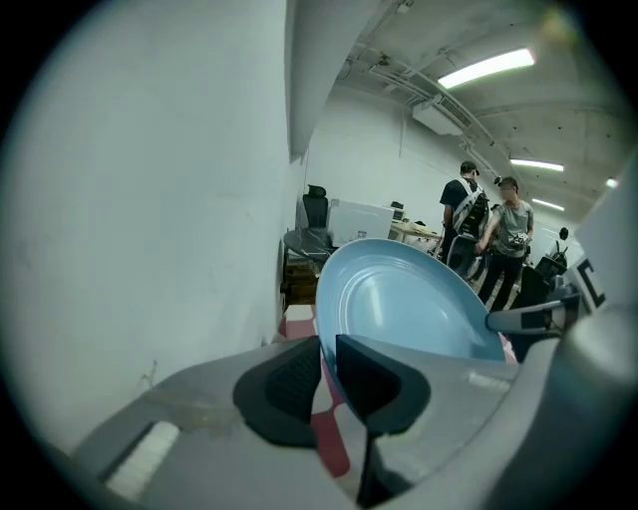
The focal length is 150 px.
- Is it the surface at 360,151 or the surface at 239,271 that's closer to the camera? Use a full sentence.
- Depth-wise, of the surface at 360,151 and the surface at 239,271, the nearer is the surface at 239,271.
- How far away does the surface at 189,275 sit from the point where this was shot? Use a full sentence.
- From the viewpoint of this photo, the surface at 189,275 is 8 cm away.
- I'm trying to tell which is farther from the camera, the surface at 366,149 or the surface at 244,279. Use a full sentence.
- Comparing how far the surface at 366,149 and the surface at 244,279 are from the camera, the farther is the surface at 366,149.
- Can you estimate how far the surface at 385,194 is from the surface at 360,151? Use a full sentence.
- A straight line from the surface at 360,151 to the surface at 385,194 would be 89 cm long.
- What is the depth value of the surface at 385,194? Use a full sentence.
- The surface at 385,194 lies at roughly 254 cm from the camera.
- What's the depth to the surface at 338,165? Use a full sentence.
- From the viewpoint of this photo, the surface at 338,165 is 221 cm away.
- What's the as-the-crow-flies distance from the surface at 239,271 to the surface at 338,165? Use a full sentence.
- distance from the surface at 239,271 to the surface at 338,165 is roughly 257 cm
